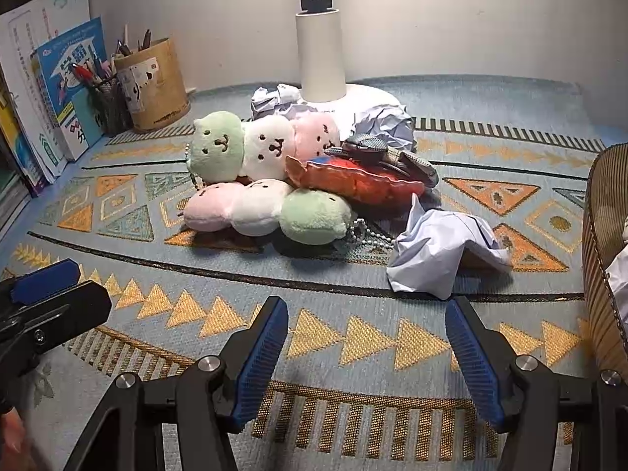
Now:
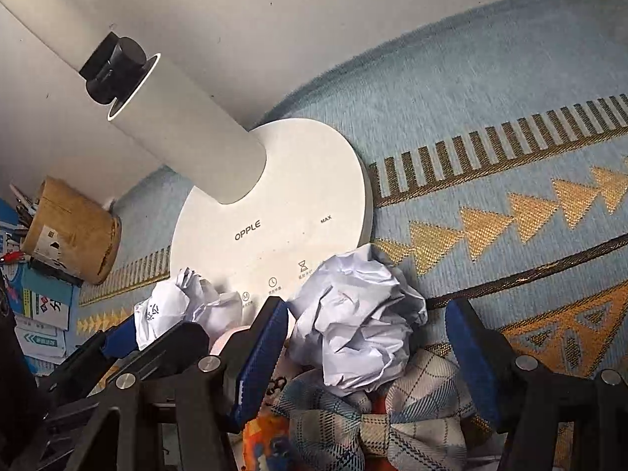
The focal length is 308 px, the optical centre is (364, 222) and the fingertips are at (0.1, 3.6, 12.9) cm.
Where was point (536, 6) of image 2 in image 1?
[518, 84]
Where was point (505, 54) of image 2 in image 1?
[493, 100]
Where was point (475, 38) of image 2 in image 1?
[478, 89]
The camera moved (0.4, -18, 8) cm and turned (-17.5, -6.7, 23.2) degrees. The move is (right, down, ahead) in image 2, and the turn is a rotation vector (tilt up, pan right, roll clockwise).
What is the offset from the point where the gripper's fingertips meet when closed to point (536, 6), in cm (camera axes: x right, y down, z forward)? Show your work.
In image 1: (518, 84)
Lens distortion: too large to triangulate
Depth by eye ~ 15.2 cm
Right of the camera ~ 12.2 cm
Down from the camera ~ -15.3 cm
From the fingertips = (right, down, depth) - fingertips = (12.2, -15.3, 15.2) - (0.1, 3.6, 12.9) = (12.1, -18.9, 2.3) cm
Would the fingertips close on that exact spot? no
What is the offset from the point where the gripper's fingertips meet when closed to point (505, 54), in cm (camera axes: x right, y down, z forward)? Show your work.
In image 1: (493, 100)
Lens distortion: too large to triangulate
Depth by eye ~ 17.1 cm
Right of the camera ~ 9.7 cm
Down from the camera ~ -11.6 cm
From the fingertips = (right, down, depth) - fingertips = (9.7, -11.6, 17.1) - (0.1, 3.6, 12.9) = (9.6, -15.2, 4.2) cm
Would the fingertips close on that exact spot? no
